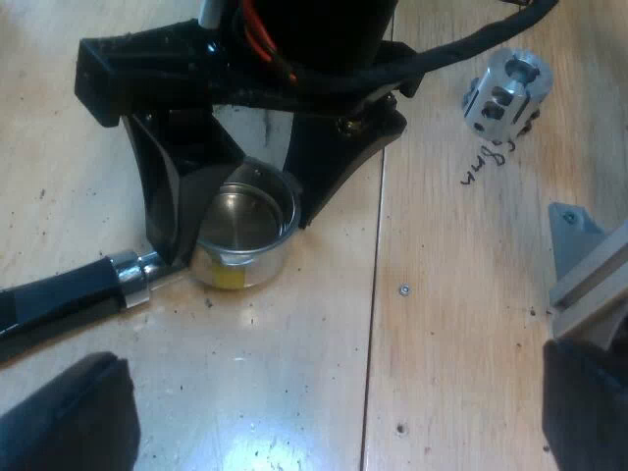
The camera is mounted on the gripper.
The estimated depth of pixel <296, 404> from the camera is 271 mm.
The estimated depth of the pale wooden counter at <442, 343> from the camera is 296 mm.
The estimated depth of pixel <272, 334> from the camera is 286 mm.
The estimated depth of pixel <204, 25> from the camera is 194 mm.
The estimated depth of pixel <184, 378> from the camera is 270 mm.
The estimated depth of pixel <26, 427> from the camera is 87 mm.
